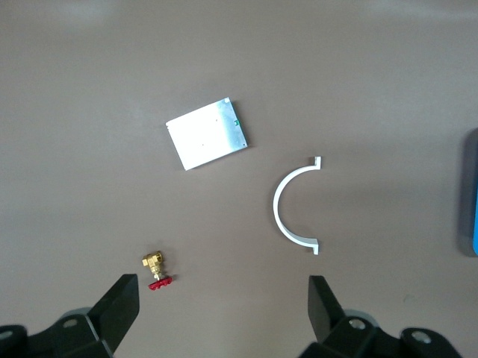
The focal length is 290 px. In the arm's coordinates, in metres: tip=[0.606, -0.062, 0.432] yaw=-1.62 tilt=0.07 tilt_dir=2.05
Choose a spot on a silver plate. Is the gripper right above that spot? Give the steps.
Silver plate: at (208, 133)
Going straight down, the gripper lands at: (249, 186)
Error right in the image ≈ -0.074 m
Error up in the image ≈ 0.106 m
Image right, in the arm's axes = (cos(yaw), sin(yaw)) = (cos(-1.62), sin(-1.62)) = (-0.049, -0.999)
Image up, in the arm's axes = (-sin(yaw), cos(yaw)) = (0.999, -0.049)
Move = error right × image right + error up × image up = -0.074 × (-0.049, -0.999) + 0.106 × (0.999, -0.049) = (0.110, 0.069) m
New position = tip + move = (0.606, -0.062) + (0.110, 0.069) = (0.716, 0.007) m
Length of the move = √(0.110² + 0.069²) = 0.130 m
Lined up (within 0.02 m)? 0.130 ≥ 0.02, so no
